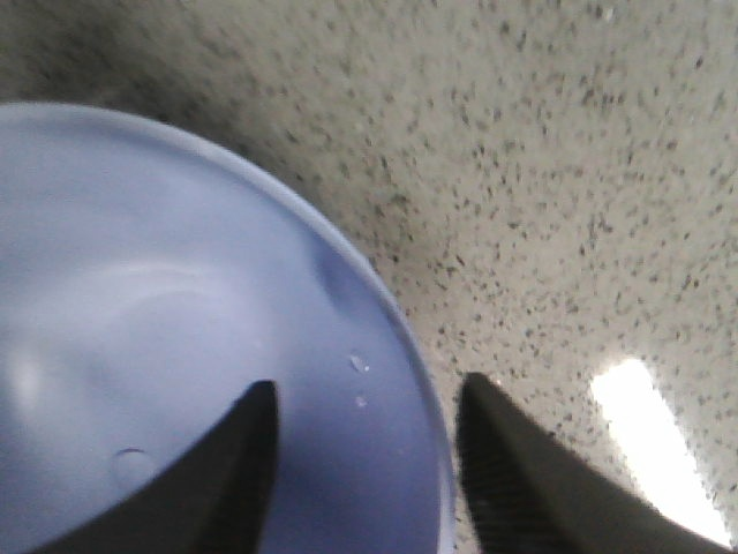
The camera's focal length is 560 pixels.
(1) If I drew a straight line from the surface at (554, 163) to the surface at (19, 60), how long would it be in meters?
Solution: 0.166 m
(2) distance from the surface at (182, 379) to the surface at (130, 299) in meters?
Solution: 0.029 m
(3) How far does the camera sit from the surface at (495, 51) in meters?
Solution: 0.175 m
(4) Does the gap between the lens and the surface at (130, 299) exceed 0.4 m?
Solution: no
